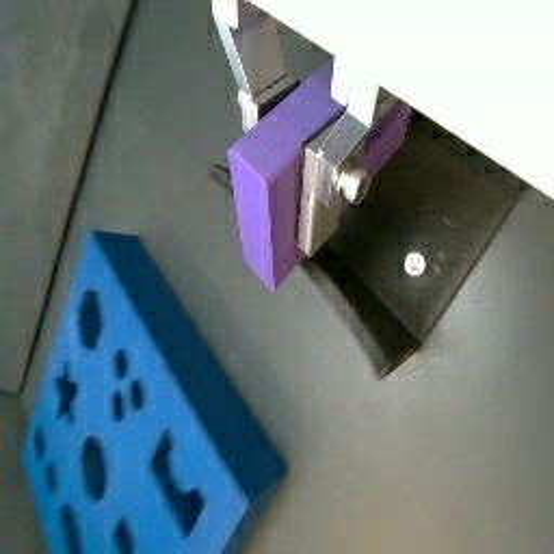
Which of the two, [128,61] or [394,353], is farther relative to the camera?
[128,61]

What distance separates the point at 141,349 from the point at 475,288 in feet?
0.737

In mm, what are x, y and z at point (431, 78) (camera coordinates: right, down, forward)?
(34, -31, 70)

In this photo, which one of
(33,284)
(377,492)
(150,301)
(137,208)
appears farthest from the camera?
(33,284)

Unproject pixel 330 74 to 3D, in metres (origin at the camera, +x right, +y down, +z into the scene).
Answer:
(0.024, -0.062, 0.137)

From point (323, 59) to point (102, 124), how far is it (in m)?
0.276

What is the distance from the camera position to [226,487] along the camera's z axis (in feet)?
0.686

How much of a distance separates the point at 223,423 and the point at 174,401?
3.7 centimetres

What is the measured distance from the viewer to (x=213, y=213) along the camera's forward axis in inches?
11.31

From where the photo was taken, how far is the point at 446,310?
0.187 meters

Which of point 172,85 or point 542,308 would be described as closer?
point 542,308

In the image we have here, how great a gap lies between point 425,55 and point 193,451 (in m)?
0.214

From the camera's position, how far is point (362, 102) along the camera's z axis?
0.343 feet

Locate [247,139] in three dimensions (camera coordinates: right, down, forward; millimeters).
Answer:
(-8, -39, 126)

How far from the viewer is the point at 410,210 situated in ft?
0.631

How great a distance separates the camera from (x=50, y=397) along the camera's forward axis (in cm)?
33.9

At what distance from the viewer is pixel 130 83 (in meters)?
0.357

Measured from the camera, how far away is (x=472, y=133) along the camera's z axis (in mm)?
69

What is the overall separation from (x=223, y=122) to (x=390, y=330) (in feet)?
0.624

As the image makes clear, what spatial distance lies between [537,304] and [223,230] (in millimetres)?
209

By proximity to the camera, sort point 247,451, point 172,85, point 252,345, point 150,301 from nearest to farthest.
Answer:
point 247,451 → point 252,345 → point 150,301 → point 172,85

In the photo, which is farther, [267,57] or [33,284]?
[33,284]

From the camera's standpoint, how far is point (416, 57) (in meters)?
0.070
